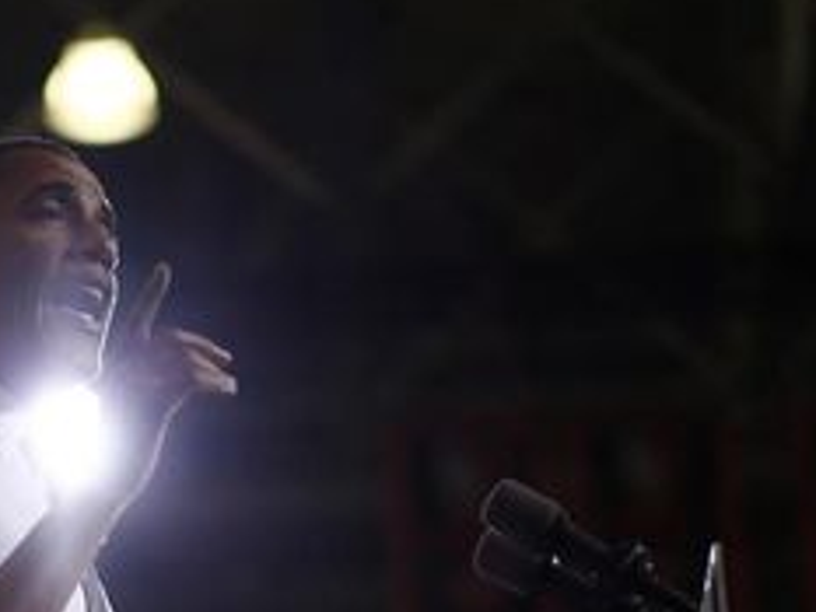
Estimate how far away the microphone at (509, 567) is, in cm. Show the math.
Edges: (473, 549), (546, 587)
Real size across the line of sight: about 7.0 cm
Size in the image = sqrt((546 - 473)^2 + (587 - 549)^2) = 82 px
Focal length: about 3070 px
Depth = focal length * real size / size in the image = 3070 * 7.0 / 82 = 262.1 cm
